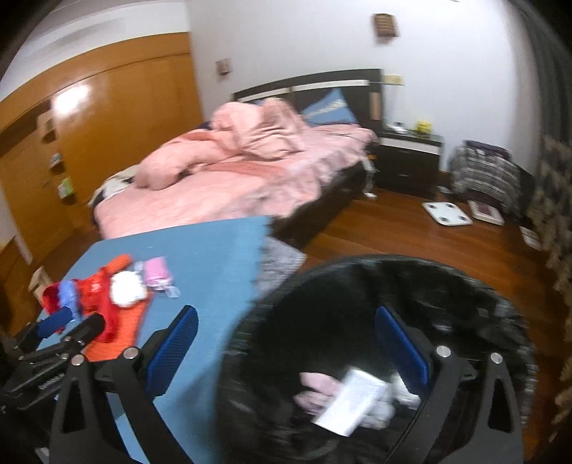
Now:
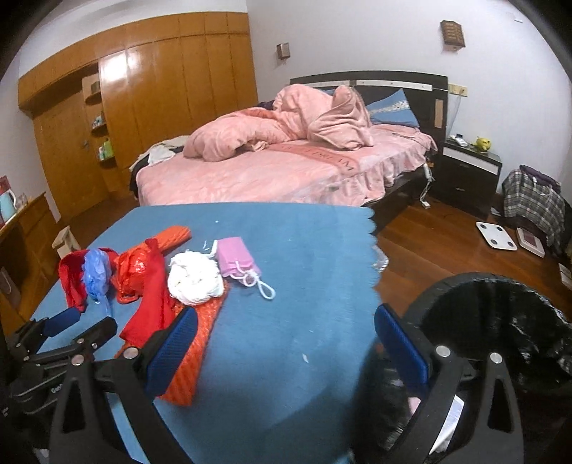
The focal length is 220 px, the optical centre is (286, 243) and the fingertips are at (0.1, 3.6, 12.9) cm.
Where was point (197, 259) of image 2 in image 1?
[125, 275]
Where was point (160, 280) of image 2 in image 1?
[109, 294]
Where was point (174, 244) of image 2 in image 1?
[120, 268]
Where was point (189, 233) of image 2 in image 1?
[130, 259]
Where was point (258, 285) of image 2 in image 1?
[168, 289]
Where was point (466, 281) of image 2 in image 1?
[342, 265]
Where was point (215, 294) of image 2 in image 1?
[141, 298]
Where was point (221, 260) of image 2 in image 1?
[146, 274]
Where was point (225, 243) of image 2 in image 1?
[150, 262]
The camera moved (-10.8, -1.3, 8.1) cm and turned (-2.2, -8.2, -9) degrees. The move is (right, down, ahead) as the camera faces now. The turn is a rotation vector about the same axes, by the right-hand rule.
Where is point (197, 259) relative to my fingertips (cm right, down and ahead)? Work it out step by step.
Same point in image 1: (125, 275)
Lens distortion: too large to triangulate
Estimated depth ≈ 20.3 cm
Right of the camera ≈ -8.7 cm
Down from the camera ≈ 1.5 cm
From the fingertips = (right, down, depth) - fingertips = (-8.7, 1.5, 20.3) - (0.1, 3.6, 12.9) = (-8.8, -2.1, 7.4) cm
Between the fingers? no
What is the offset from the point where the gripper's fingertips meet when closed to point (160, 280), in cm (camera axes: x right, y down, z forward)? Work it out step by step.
Same point in image 1: (109, 294)
Lens distortion: too large to triangulate
Estimated depth ≈ 21.2 cm
Right of the camera ≈ -13.9 cm
Down from the camera ≈ 4.1 cm
From the fingertips = (right, down, depth) - fingertips = (-13.9, 4.1, 21.2) - (0.1, 3.6, 12.9) = (-14.0, 0.5, 8.3) cm
Between the fingers? no
